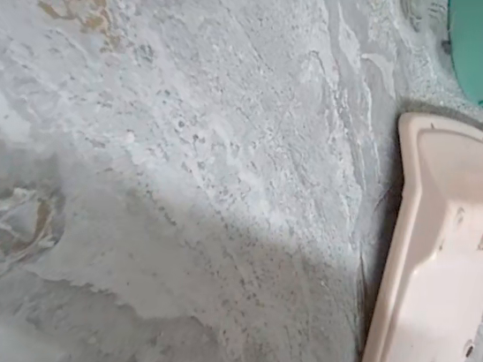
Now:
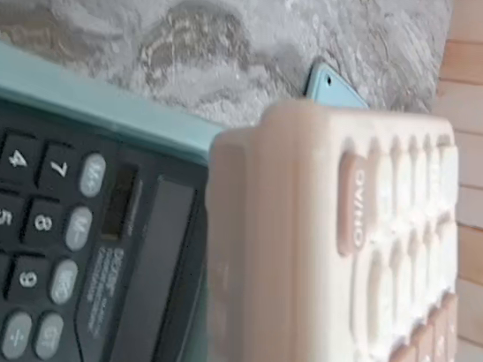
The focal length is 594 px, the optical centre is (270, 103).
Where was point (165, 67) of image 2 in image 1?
out of view
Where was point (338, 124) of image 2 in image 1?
moved
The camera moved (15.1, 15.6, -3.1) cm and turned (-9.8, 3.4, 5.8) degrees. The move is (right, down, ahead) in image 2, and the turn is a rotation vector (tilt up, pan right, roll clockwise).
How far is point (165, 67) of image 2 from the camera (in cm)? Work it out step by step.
Same point in image 1: out of view, so can't triangulate
Depth by eye ≈ 42.2 cm
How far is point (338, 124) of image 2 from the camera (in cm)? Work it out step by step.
Same point in image 1: it moved, so can't triangulate
Depth by eye ≈ 7.6 cm
